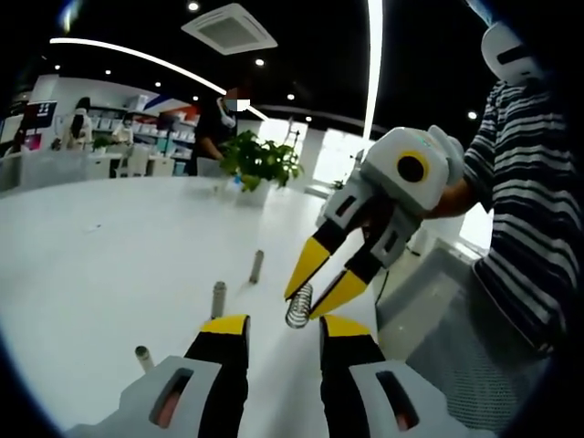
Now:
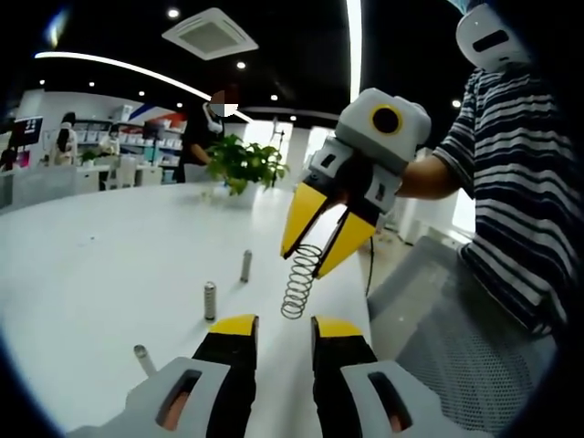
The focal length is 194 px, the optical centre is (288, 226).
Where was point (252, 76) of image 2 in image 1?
[269, 74]
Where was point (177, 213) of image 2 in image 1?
[188, 206]
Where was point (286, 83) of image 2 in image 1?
[304, 83]
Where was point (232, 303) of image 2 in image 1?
[238, 304]
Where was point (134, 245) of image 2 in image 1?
[142, 236]
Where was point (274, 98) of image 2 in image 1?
[290, 97]
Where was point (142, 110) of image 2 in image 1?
[158, 101]
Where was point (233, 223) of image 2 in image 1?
[244, 220]
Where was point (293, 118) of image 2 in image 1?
[308, 118]
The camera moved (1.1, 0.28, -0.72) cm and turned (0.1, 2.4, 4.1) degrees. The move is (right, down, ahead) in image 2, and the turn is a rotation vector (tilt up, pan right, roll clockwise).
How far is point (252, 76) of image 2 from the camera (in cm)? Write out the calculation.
Match in image 1: (269, 74)
Lens distortion: too large to triangulate
Depth by eye ≈ 306.3 cm
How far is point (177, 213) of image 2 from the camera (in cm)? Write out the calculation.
Match in image 1: (188, 206)
Lens distortion: too large to triangulate
Depth by eye ≈ 59.9 cm
